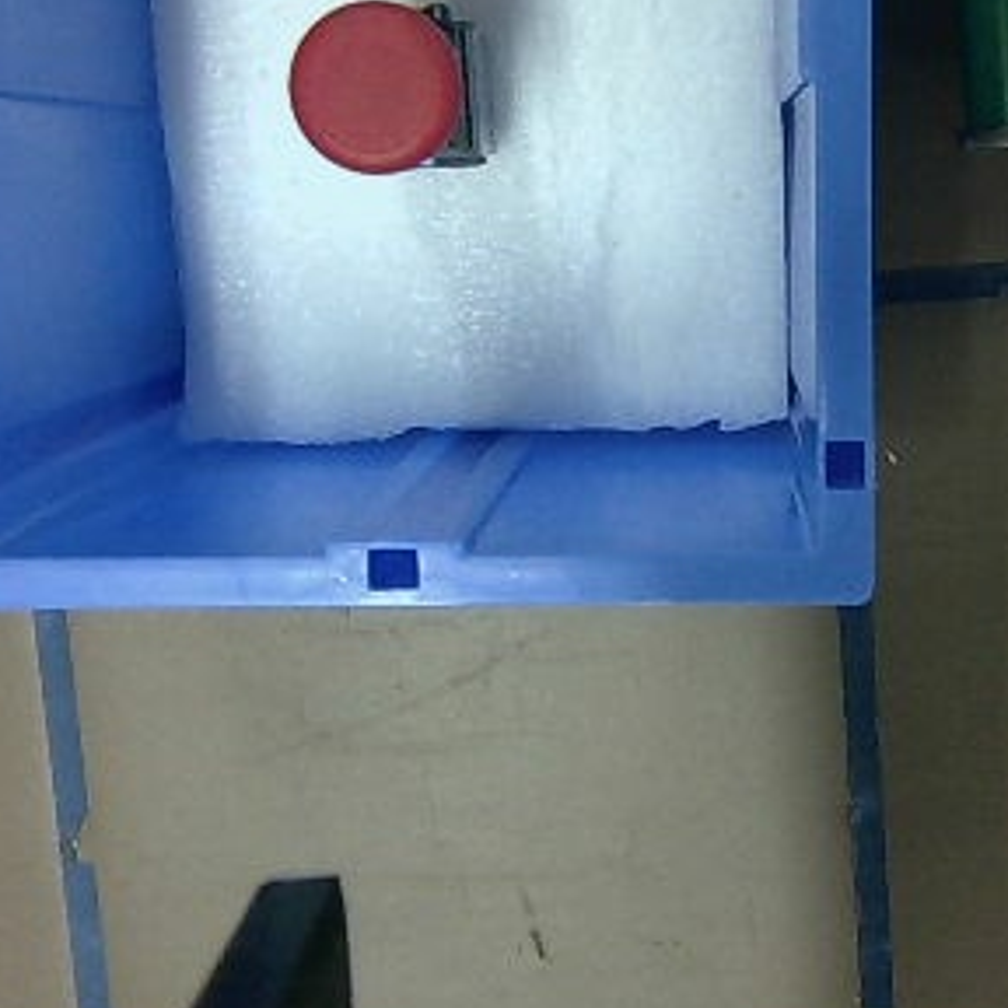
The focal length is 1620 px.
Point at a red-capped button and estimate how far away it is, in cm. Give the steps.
Pixel: (372, 64)
Edge pixels: (378, 1), (378, 173)
Apparent size = 173 - 1 = 172 px
Real size ~ 3.8 cm
Depth = focal length * real size / apparent size = 1620 * 3.8 / 172 = 35.8 cm
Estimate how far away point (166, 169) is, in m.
0.44
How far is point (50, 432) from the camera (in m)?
0.38
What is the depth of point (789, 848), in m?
0.49
